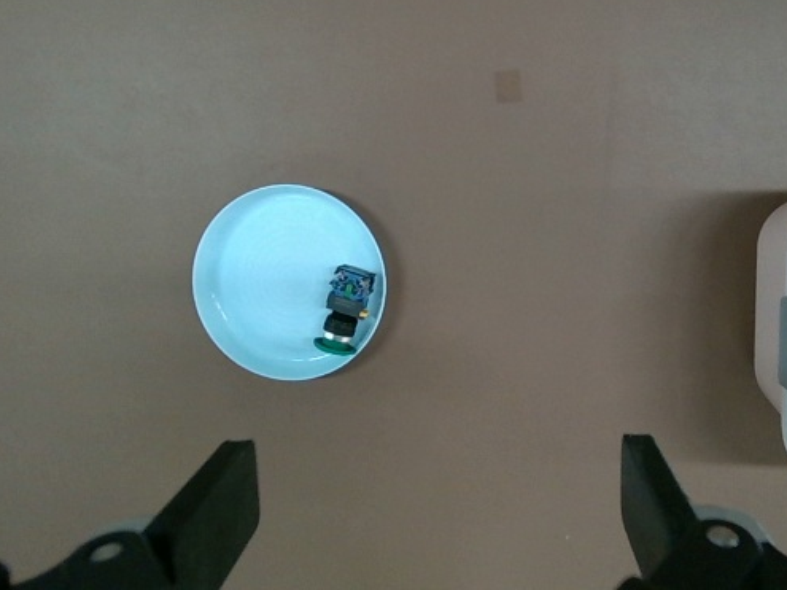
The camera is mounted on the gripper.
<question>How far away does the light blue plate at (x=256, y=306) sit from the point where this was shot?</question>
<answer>592 mm</answer>
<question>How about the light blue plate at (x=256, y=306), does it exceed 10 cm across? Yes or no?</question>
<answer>yes</answer>
